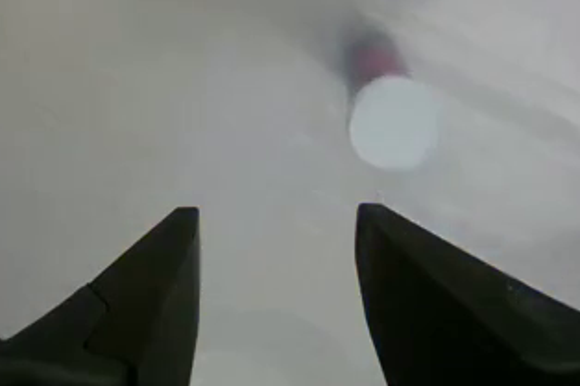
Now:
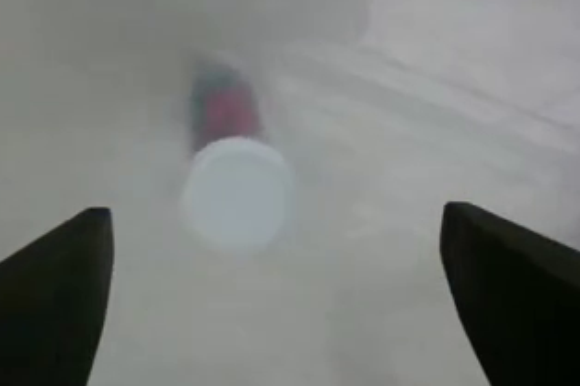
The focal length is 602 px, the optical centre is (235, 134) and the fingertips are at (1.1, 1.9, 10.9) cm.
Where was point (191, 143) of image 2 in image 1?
[347, 86]
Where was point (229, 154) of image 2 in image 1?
[395, 90]
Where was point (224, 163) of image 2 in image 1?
[389, 97]
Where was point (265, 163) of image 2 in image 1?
[422, 102]
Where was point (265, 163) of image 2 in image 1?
[422, 102]
